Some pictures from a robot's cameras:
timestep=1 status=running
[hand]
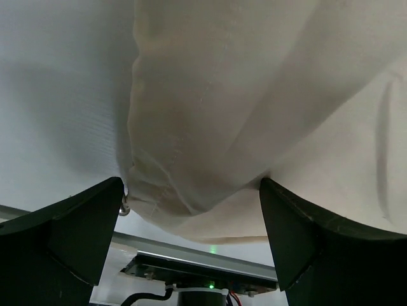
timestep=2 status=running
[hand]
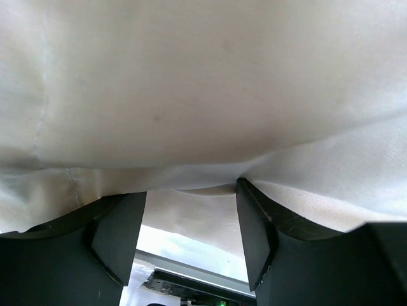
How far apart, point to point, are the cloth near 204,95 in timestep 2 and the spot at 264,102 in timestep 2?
roughly 2.5 cm
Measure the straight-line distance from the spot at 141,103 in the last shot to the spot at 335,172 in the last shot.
About 9.5 cm apart.
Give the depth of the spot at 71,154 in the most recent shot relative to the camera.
Roughly 11.9 cm from the viewpoint.
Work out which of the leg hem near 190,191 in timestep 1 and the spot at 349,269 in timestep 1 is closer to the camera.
The spot at 349,269 in timestep 1 is closest.
